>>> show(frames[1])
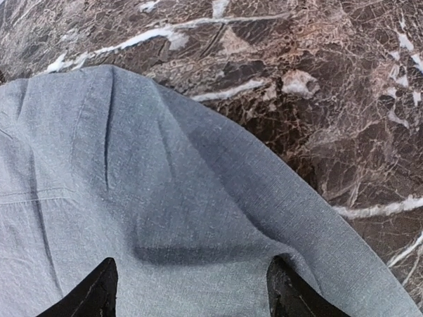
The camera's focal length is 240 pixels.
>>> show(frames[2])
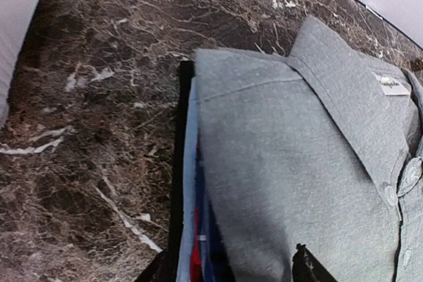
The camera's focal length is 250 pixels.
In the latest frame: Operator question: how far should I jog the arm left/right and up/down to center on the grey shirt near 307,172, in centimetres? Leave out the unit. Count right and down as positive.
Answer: 3.1, -2.8
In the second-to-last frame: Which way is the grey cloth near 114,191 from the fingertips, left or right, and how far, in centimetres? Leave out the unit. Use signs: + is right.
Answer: -4.1
